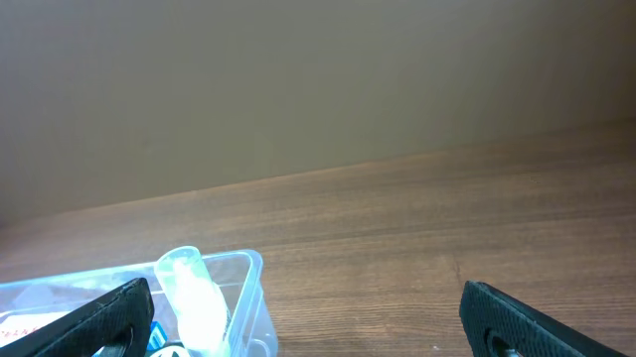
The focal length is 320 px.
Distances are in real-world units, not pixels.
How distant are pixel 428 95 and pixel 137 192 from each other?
2.092 feet

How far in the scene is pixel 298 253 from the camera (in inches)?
16.42

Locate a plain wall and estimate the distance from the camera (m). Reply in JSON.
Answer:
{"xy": [318, 80], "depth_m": 0.551}

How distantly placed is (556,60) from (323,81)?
363mm

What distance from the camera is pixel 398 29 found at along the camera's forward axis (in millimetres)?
496

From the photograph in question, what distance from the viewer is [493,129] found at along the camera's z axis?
0.557 metres

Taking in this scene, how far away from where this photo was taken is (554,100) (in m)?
0.522

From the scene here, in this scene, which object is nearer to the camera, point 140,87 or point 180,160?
point 140,87

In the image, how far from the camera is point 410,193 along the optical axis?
481 mm

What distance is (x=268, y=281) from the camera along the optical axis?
381 millimetres

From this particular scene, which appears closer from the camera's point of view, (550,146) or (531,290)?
(531,290)

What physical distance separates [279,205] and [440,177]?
0.264 metres

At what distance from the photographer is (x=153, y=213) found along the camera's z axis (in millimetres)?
631

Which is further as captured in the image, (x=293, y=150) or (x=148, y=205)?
(x=148, y=205)

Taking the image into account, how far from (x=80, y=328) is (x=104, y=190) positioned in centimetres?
78.8

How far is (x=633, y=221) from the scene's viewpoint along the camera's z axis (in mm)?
335

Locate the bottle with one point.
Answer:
(194, 292)

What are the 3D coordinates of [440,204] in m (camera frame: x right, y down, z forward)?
(0.172, 0.038, 0.441)

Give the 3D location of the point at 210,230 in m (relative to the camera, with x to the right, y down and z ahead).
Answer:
(-0.169, 0.086, 0.520)
